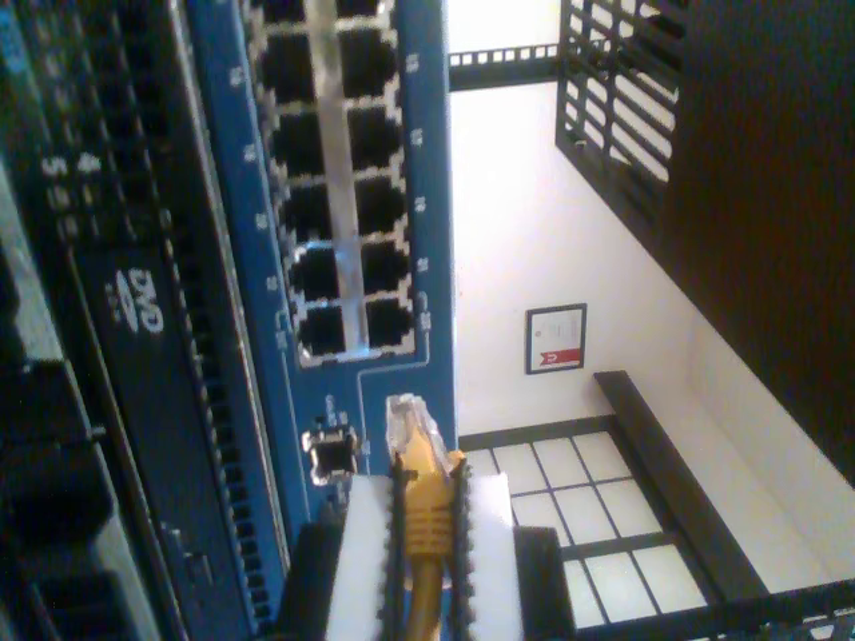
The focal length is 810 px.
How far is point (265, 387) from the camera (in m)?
0.181
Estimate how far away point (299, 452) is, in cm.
19.2
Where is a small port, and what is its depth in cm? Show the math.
Pixel: (384, 263)
Edges: (362, 270), (410, 264)
Size in pixels = √((410 - 362)² + (270 - 264)²) = 48 px
Real size ≈ 1.0 cm
Depth = focal length × real size / size in pixels = 810 × 1.0 / 48 = 16.9 cm
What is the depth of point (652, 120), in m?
0.440
